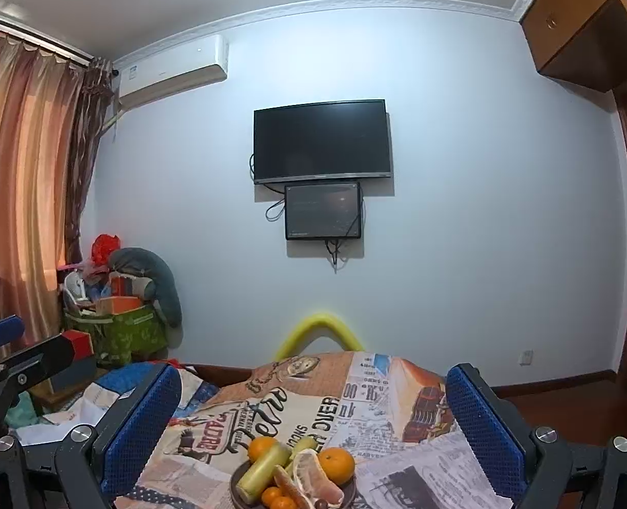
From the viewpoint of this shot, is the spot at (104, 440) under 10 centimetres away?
yep
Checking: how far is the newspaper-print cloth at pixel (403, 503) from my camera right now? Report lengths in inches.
approximately 13.6 inches
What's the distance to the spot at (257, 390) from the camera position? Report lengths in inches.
approximately 32.0 inches
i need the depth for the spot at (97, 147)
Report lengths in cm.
approximately 188.1 centimetres
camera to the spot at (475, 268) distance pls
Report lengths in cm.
approximately 156.3 centimetres
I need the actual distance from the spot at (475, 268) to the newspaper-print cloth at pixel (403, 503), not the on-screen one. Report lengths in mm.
approximately 1458 millimetres
